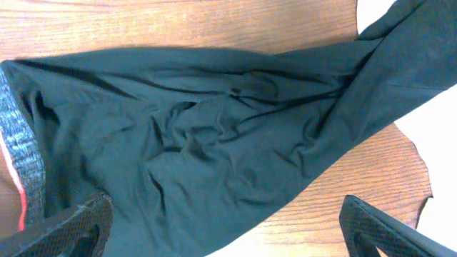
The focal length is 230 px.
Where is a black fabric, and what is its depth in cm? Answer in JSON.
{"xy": [202, 131], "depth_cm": 32.1}
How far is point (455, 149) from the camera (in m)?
0.29
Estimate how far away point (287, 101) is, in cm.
32.1
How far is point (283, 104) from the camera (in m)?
0.32
